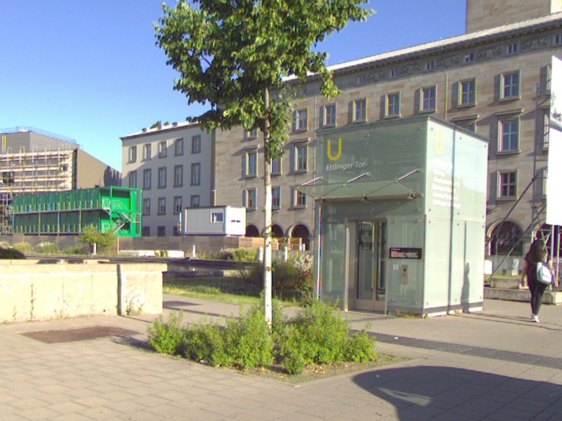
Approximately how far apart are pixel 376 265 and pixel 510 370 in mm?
7233

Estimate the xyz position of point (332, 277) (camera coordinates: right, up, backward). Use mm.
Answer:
(1192, -1573, -15484)

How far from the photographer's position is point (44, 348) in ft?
23.6

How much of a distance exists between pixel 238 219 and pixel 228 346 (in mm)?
56920

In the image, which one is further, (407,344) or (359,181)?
(359,181)

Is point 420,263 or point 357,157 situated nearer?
point 420,263

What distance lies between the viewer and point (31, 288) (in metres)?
9.57

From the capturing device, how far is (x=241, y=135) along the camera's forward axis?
252ft

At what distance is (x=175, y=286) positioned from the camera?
18263 mm

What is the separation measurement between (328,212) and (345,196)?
622 mm

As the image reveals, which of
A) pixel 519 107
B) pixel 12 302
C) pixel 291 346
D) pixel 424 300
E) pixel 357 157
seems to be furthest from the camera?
pixel 519 107

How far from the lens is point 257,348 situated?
7.25 metres

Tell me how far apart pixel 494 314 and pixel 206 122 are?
897 cm

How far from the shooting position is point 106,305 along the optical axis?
35.5 ft

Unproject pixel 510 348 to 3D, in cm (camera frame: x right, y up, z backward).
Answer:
(321, -192, -955)

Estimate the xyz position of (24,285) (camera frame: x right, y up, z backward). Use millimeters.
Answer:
(-4151, -1152, -9465)

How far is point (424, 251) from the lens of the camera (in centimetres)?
1410

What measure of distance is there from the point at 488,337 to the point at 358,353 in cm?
350

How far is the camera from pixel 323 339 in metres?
7.80

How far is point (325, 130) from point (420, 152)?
2.48m

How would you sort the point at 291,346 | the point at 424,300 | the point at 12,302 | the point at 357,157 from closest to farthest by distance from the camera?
1. the point at 291,346
2. the point at 12,302
3. the point at 424,300
4. the point at 357,157

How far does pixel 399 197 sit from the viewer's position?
14563 millimetres

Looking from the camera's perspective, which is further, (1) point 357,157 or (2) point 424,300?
(1) point 357,157
